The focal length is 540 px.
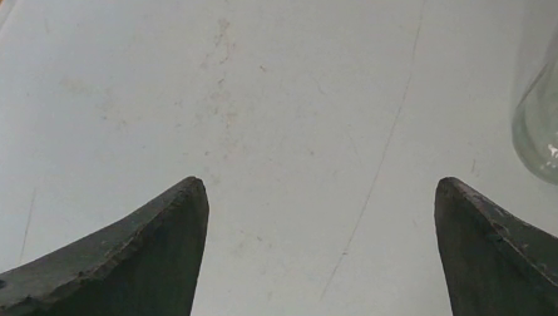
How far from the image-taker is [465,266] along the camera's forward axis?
0.115 metres

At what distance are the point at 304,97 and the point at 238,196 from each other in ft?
0.314

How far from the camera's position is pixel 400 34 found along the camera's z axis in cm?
43.6

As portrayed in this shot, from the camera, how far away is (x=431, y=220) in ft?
1.313

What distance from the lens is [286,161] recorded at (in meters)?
0.433

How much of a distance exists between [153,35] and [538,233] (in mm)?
435

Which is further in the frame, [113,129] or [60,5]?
[60,5]

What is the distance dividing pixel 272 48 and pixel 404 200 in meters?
0.168

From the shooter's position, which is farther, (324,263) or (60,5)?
(60,5)

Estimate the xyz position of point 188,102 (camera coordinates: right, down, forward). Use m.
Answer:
(-0.075, -0.048, 0.461)

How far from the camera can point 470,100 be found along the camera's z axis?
41.2 centimetres

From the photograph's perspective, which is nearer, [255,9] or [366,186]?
[366,186]

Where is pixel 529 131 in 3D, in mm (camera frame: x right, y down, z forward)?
(180, -19, 373)

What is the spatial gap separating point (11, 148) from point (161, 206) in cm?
41.7

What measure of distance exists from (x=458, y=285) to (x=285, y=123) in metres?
0.324

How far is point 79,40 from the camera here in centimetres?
49.6

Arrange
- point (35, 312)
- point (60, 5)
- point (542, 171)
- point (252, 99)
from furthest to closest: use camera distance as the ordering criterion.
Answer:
point (60, 5), point (252, 99), point (542, 171), point (35, 312)

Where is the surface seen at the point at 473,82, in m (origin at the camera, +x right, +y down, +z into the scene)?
(0.155, -0.060, 0.415)

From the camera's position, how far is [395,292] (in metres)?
0.396

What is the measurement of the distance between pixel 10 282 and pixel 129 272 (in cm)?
1.9

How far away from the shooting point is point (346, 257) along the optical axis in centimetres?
40.8

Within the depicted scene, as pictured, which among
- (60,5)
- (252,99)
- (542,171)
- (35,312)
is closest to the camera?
(35,312)

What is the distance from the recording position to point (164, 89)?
468mm
